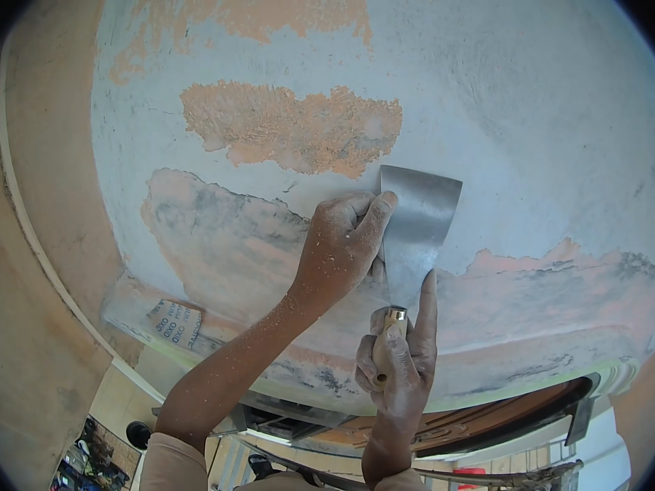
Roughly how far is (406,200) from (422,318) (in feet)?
0.338

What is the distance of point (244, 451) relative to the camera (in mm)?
1303

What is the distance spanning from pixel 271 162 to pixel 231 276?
0.598ft

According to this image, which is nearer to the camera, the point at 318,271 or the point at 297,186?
the point at 318,271

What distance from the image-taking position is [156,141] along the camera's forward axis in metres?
0.213

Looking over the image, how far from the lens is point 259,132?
0.202 metres

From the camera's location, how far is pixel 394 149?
7.62 inches

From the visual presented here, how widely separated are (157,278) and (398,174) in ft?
1.410

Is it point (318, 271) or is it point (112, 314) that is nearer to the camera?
point (318, 271)

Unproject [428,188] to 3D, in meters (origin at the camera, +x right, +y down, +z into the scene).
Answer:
(0.086, -0.050, 0.201)

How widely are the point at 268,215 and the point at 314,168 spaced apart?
0.075 metres

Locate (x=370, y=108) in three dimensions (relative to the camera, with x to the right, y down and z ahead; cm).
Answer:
(3.4, -10.8, 17.6)

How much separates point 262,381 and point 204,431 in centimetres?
15.4

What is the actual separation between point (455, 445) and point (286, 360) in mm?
2644

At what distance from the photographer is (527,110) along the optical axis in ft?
0.463

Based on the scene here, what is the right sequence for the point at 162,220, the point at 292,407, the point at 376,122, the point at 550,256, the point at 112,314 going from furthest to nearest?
the point at 292,407
the point at 112,314
the point at 162,220
the point at 550,256
the point at 376,122

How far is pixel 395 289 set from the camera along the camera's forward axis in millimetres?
210

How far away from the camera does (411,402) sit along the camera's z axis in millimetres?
175

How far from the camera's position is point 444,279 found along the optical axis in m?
0.271

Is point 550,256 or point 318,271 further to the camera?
point 550,256

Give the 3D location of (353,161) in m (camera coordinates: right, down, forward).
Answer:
(0.022, -0.072, 0.207)

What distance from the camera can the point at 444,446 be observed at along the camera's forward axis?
177.8 cm

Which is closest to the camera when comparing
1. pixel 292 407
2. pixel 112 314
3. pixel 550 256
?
pixel 550 256
